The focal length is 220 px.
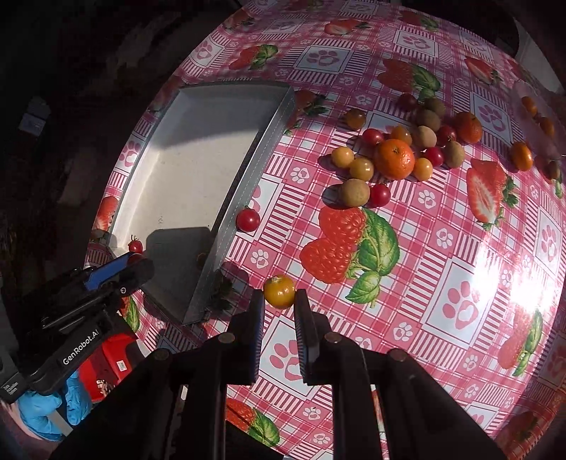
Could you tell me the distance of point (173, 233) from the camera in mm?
264

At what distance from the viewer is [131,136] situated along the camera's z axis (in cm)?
27.7

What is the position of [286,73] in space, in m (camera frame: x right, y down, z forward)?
(0.012, -0.244, 0.249)

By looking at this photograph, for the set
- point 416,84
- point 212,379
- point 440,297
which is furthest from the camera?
point 416,84

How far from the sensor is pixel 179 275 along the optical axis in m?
0.252

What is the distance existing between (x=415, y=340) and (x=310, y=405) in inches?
4.95

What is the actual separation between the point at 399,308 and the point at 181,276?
0.806 feet

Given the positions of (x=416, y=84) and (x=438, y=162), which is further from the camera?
(x=416, y=84)

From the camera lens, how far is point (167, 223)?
0.890ft

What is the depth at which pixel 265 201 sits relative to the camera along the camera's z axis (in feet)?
0.754

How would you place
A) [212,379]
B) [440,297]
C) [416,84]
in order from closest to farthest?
[212,379] → [440,297] → [416,84]

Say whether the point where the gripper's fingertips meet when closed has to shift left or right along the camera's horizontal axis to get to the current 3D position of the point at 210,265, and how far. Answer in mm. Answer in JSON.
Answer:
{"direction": "left", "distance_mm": 69}

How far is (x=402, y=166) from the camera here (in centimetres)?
16.0

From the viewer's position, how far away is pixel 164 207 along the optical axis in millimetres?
278

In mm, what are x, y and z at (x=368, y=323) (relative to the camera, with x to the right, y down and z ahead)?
(83, 76, 178)

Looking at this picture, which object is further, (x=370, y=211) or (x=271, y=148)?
(x=271, y=148)

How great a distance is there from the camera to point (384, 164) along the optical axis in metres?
0.169

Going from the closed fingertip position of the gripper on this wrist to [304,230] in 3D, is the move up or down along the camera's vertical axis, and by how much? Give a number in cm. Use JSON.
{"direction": "up", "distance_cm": 4.7}

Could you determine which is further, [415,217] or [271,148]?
[271,148]

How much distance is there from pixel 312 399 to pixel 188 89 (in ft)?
1.505

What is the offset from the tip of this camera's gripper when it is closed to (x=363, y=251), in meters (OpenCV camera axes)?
(0.078, -0.027, 0.060)

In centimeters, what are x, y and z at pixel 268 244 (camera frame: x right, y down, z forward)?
(-0.9, 0.4, 22.2)

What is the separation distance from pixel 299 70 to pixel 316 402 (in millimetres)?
420

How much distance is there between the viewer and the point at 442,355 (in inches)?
5.68

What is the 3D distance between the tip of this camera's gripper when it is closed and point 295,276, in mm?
80

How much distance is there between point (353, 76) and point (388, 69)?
56mm

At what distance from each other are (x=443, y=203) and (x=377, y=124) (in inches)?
4.39
